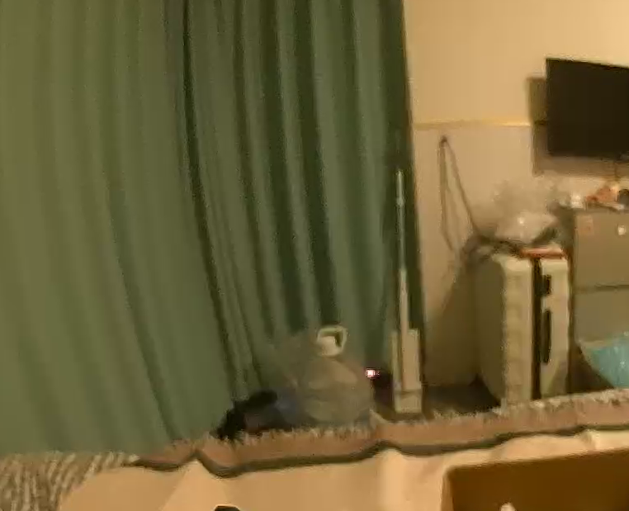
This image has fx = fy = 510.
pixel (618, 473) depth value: 34 cm.
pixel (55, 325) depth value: 111 cm.
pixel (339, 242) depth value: 220 cm.
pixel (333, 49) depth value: 210 cm.
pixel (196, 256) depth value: 214 cm.
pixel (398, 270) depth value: 216 cm.
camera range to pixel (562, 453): 48 cm.
